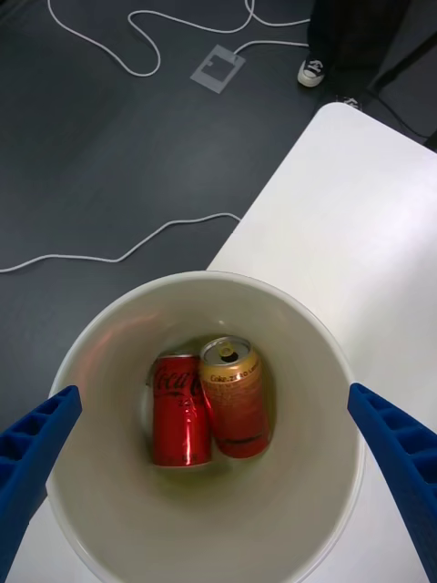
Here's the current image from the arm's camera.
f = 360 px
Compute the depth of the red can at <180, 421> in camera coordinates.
approx. 382 millimeters

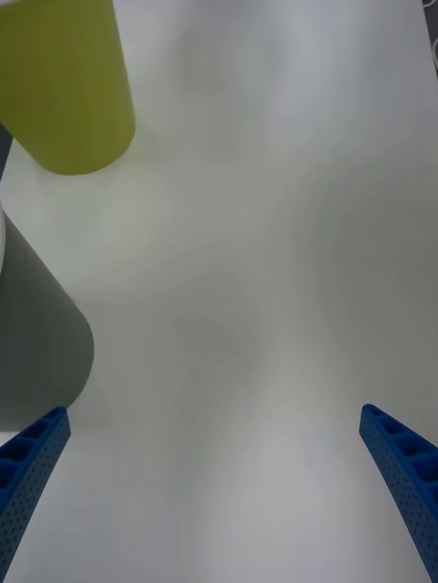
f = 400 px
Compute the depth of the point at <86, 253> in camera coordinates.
approx. 489 millimeters

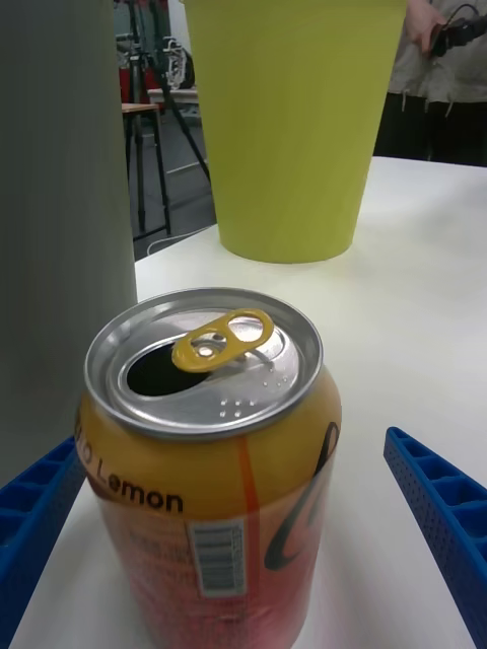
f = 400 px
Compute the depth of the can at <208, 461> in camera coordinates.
approx. 76 millimeters

